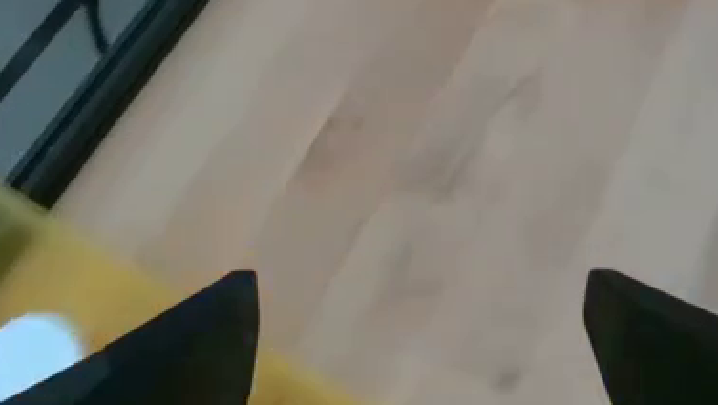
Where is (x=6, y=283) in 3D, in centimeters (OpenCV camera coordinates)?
(-18.0, 4.2, 31.9)

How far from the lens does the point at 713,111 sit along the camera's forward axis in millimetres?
286

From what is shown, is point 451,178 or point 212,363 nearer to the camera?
point 212,363

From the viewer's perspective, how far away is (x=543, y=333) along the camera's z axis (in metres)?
0.261

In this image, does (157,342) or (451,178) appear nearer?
(157,342)

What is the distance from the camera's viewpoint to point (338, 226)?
0.981 feet

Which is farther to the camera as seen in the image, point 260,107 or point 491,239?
point 260,107

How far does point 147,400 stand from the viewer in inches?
2.63

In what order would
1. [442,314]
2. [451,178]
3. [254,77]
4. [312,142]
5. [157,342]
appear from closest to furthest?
[157,342] → [442,314] → [451,178] → [312,142] → [254,77]

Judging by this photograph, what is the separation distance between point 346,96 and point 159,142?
0.345 ft

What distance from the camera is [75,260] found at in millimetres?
318

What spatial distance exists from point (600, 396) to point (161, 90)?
0.899 ft

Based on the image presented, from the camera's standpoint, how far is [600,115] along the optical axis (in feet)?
0.973

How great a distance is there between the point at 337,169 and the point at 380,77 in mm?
58

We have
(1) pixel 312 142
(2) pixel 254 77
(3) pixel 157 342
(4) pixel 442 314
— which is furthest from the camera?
(2) pixel 254 77

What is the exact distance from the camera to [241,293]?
3.83 inches

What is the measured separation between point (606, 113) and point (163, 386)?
0.274m

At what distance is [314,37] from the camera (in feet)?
1.141

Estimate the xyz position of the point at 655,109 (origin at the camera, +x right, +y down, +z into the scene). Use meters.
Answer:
(0.143, -0.044, 0.292)

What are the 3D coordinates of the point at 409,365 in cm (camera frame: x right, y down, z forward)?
(2.2, 7.0, 26.7)

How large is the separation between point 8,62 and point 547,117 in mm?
1631

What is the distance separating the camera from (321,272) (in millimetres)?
291

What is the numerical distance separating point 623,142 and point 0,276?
1.039ft
